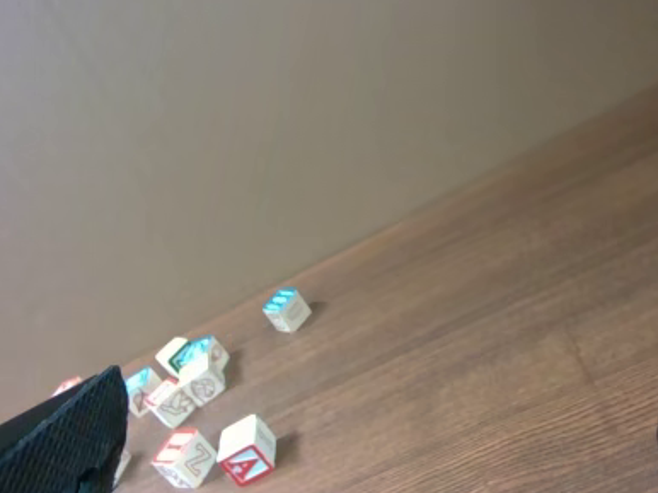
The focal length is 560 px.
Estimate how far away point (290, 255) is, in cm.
65.3
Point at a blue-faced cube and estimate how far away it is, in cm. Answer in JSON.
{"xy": [287, 311], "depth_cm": 54.0}
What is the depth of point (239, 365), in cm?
53.4
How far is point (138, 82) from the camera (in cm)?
56.5
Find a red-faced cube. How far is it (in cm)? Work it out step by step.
Location: (249, 442)
Edge pixels: (234, 424), (260, 477)
Size in pixels = √((260 - 234)² + (477 - 424)²) = 59 px
True size ≈ 4.1 cm
Distance = focal length · true size / size in pixels = 560 · 4.1 / 59 = 38.9 cm
